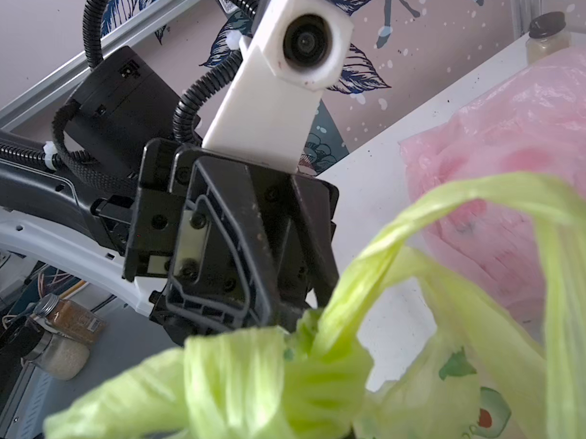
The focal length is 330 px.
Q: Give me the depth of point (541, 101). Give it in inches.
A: 17 inches
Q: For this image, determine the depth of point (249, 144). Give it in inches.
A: 6 inches
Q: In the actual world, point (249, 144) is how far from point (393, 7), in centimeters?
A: 60 centimeters
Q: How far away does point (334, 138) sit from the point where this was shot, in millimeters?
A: 718 millimeters
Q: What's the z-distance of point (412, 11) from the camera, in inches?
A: 24 inches
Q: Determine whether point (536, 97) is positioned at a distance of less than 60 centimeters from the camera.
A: yep
